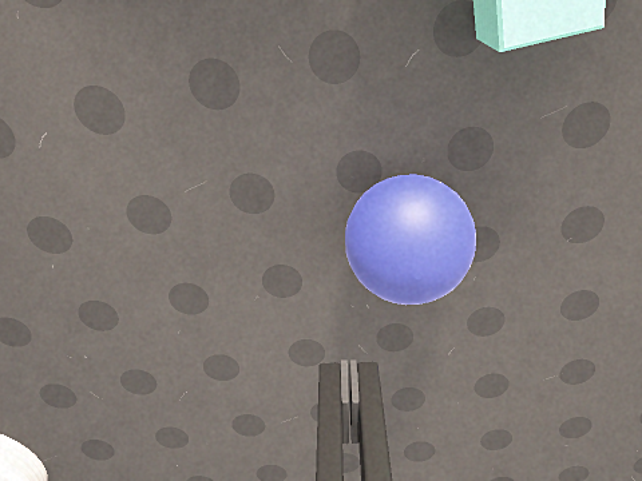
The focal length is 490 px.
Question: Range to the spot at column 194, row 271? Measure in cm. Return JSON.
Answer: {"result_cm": 25.8}

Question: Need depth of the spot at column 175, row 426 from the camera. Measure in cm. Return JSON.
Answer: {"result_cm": 32.0}

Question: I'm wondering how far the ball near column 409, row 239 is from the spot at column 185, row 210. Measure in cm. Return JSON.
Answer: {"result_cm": 11.5}

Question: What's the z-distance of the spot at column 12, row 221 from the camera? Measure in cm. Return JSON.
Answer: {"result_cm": 24.6}

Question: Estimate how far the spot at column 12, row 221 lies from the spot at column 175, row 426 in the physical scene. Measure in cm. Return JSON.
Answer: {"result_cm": 15.9}

